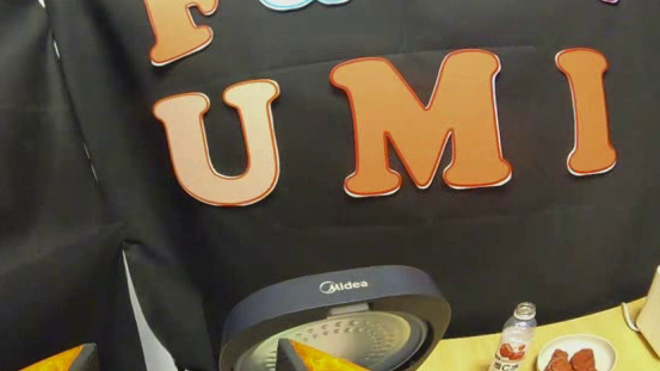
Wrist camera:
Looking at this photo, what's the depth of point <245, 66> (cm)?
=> Roughly 81.5 centimeters from the viewpoint.
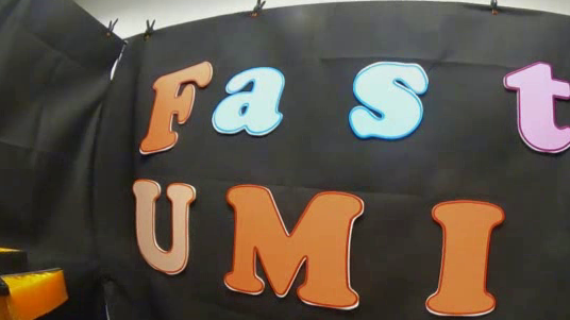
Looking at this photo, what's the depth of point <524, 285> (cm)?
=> Roughly 57.5 centimeters from the viewpoint.
